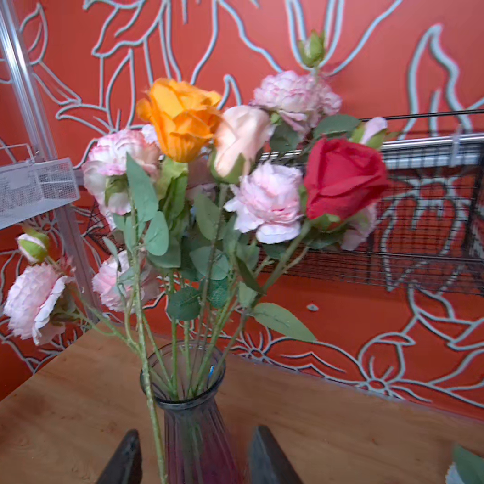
Prompt: Sweeping your eyes left to right across the picture, which one do you see second, the red rose near <347, 175> or the purple vase?
Response: the red rose

Prompt: Which side of the red rose near <347, 175>, right or left from the camera's view, can a gripper come in from sideways with no risk of bumping the purple vase?
Response: right

Prompt: If the photo is rotated 90 degrees clockwise, which ends up farther right: the red rose near <347, 175> or the purple vase?
Response: the red rose

Prompt: If two balls were rolled at equal speed straight from the camera, one to the purple vase and one to the red rose near <347, 175>, which object would be hit first, the red rose near <347, 175> or the purple vase?
Response: the red rose

Prompt: To focus on the red rose near <347, 175> instead of the purple vase, should a photographer set the lens nearer or farther?
Response: nearer

